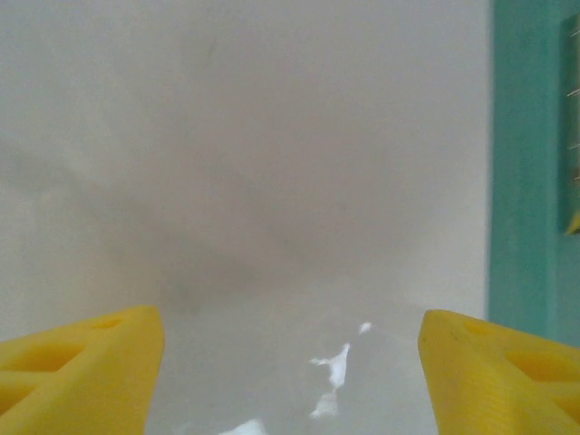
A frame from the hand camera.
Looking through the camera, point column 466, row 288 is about 16 centimeters away.
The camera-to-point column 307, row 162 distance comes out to 12 centimeters.
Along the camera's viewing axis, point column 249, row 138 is 12 centimeters out.
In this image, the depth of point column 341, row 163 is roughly 13 centimeters.
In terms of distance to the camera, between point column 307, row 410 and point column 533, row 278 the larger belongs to point column 533, row 278.
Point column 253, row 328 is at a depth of 12 centimeters.
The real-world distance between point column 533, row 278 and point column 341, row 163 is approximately 12 centimeters.
